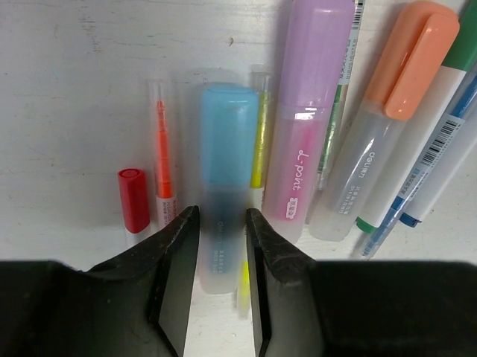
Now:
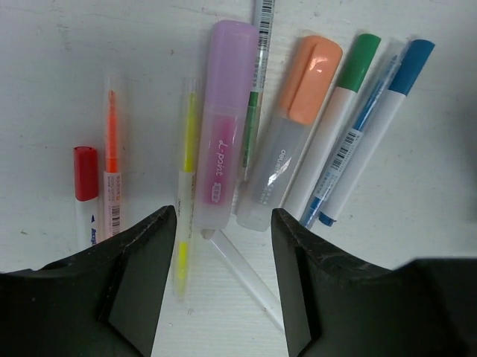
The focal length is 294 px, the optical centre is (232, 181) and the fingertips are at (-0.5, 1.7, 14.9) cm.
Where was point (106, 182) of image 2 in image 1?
[160, 209]
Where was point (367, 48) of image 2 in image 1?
out of view
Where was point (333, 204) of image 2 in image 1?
[419, 204]
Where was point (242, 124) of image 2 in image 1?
[326, 125]
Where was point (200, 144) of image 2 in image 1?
[271, 154]
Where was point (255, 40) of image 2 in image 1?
[350, 16]
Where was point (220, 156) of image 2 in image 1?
[299, 168]
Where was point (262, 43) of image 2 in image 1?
[354, 18]
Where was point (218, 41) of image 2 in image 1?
[301, 21]
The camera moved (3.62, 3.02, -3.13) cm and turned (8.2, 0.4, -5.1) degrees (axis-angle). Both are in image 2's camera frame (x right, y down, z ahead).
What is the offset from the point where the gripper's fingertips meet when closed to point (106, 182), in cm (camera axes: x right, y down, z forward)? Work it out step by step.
In image 1: (160, 209)
Lens distortion: small
Without the rotation = (160, 209) rotated by (-8.2, -0.4, 5.1) degrees = (152, 246)
Disparity in y = 246 - 182 = 64 px
Pixels from centre = 246 - 181 = 65 px
Depth = (focal length * move down - pixels from centre * move ahead) / disparity = (294 * 3.02 - 65 * (-3.13)) / 64 = (887.88 - (-203.45)) / 64 = 1091.33 / 64 = 17.1 cm
Right of the camera = (x - centre x) * depth / focal length = (106 - 232) * 17.1 / 294 = -7.3 cm
Down from the camera = (y - centre y) * depth / focal length = (182 - 181) * 17.1 / 294 = 0.1 cm
From the fingertips = (right, down, depth) - fingertips = (-7.3, 0.1, 17.1) - (-0.5, 1.7, 14.9) = (-6.8, -1.6, 2.2) cm
Is that point where the fingertips would close? no
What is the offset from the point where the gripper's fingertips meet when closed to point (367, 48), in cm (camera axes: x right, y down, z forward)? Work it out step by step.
In image 1: out of view, so can't triangulate
Estimated depth ~ 16.1 cm
Right of the camera ~ 7.5 cm
Down from the camera ~ -7.4 cm
From the fingertips = (right, down, depth) - fingertips = (7.5, -7.4, 16.1) - (-0.5, 1.7, 14.9) = (8.0, -9.1, 1.2) cm
Is that point where the fingertips would close? no
